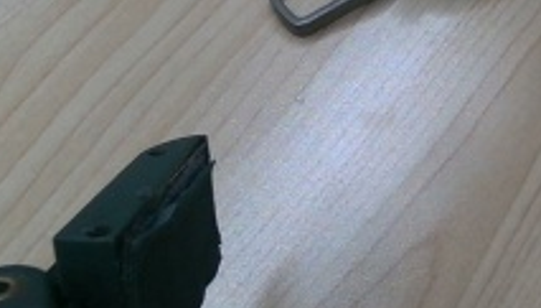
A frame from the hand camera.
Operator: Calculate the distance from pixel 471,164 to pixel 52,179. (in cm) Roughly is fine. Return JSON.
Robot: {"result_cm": 11}
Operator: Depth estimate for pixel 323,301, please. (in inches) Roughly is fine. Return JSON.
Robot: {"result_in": 5}
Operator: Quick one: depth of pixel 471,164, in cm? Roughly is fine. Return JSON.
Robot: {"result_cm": 14}
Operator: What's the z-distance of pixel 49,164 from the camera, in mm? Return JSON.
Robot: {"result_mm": 160}
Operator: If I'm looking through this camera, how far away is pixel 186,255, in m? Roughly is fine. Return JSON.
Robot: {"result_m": 0.10}
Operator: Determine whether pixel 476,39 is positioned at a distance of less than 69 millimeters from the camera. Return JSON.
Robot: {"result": false}
